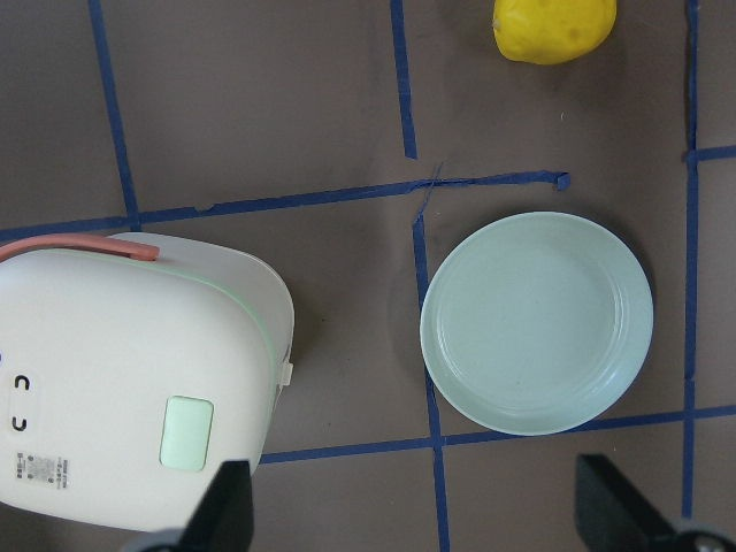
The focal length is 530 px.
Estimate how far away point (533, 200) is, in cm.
46.0
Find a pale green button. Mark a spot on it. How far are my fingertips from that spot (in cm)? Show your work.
Where the fingertips would meet: at (409, 468), depth ≈ 16.0 cm
Pale green button: at (188, 420), depth ≈ 29.9 cm
Ahead = object depth - fingertip depth = 29.9 - 16.0 = 13.9 cm
Right of the fingertips ≈ -11.4 cm
Down from the fingertips ≈ 2.3 cm
Straight-line distance = sqrt(ahead^2 + right^2 + down^2) = sqrt(13.9^2 + (-11.4)^2 + 2.3^2) = 18.1 cm
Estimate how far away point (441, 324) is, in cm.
46.8
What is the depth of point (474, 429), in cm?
50.2
